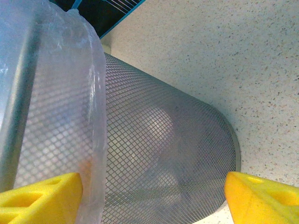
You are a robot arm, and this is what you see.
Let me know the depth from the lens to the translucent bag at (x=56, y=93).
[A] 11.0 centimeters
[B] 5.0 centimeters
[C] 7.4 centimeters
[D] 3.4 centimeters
A
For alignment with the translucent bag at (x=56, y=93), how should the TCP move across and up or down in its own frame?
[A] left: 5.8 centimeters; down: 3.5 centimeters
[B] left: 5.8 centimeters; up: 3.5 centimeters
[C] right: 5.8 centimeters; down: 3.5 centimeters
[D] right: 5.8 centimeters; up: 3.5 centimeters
B
